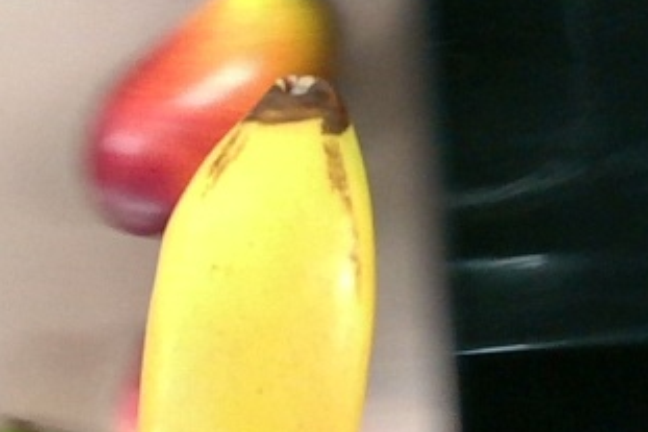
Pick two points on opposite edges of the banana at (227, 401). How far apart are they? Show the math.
Real span ~ 3.3 cm
Edges: (141, 392), (359, 416)
Span in the image = sqrt((359 - 141)**2 + (416 - 392)**2) = 219 px
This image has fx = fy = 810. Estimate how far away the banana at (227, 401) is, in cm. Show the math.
Depth = focal length * real span / span in the image = 810 * 3.3 / 219 = 12.2 cm
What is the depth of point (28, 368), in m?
0.431
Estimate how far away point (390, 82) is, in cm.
34.0
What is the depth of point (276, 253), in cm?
12.0
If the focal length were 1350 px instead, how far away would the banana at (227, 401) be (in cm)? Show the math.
Depth = focal length * real span / span in the image = 1350 * 3.3 / 219 = 20.3 cm
